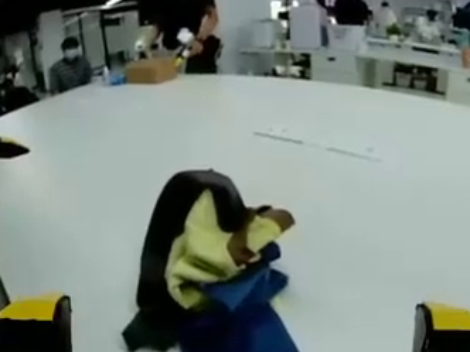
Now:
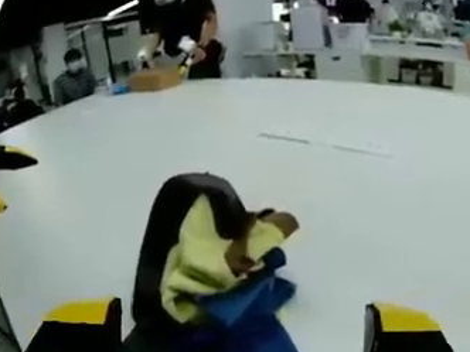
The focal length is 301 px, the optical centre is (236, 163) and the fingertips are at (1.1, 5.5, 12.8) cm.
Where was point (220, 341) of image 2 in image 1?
[222, 326]
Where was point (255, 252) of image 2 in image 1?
[255, 244]
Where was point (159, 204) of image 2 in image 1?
[164, 197]
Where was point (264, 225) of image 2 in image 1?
[262, 220]
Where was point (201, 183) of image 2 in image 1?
[206, 179]
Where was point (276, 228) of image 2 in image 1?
[274, 223]
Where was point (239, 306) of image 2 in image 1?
[240, 293]
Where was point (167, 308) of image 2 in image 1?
[173, 294]
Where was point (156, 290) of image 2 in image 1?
[161, 277]
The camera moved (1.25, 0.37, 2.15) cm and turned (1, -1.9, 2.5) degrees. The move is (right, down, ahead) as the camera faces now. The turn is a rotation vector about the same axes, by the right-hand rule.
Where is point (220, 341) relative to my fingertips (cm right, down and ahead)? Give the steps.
Match in image 1: (222, 326)
Lens distortion: too large to triangulate
Depth by eye ≈ 19.6 cm
Right of the camera ≈ -1.2 cm
Down from the camera ≈ 13.2 cm
Offset = (right, down, depth) − fingertips = (-1.2, 13.2, 19.6) − (1.1, 5.5, 12.8) = (-2.3, 7.7, 6.8) cm
Would closing now pinch that exact spot? no
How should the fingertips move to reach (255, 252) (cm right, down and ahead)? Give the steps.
Match in image 1: (255, 244)
Lens distortion: small
With the camera's turn undone = (255, 244) rotated by (-1, 1.9, -2.5) degrees = (269, 249)
Shift in x = 269 − 255 = 14 px
Pixels from centre = 269 − 236 = 33 px
Depth = (focal length × move right − pixels from centre × move ahead) ÷ shift = (301 × 1.25 − 33 × 2.15) ÷ 14 = (376.25 − 70.95) ÷ 14 = 305.3 ÷ 14 = 21.8 cm
Right of the camera ≈ 1.4 cm
Down from the camera ≈ 6.6 cm
Offset = (right, down, depth) − fingertips = (1.4, 6.6, 21.8) − (1.1, 5.5, 12.8) = (0.3, 1.1, 9.0) cm
Would closing now pinch that exact spot? no
